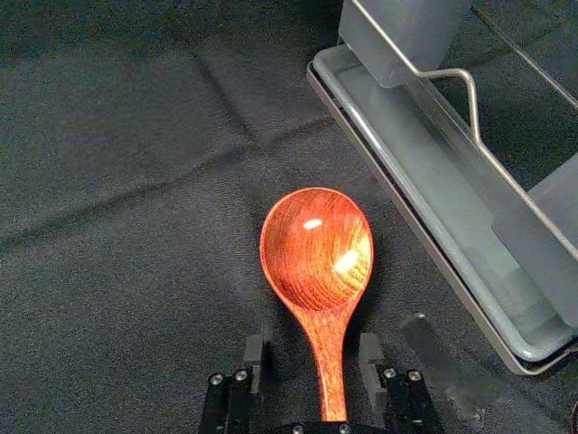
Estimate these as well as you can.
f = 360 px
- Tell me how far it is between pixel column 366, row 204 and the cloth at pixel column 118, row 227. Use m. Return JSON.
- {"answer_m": 0.155}
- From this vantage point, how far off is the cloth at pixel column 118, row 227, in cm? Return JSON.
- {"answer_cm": 21.7}
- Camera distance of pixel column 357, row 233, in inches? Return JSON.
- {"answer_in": 7.8}
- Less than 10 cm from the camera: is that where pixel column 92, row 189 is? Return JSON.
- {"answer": false}
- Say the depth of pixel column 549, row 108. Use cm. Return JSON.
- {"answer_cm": 27.7}
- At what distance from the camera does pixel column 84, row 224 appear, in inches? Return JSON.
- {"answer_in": 8.5}
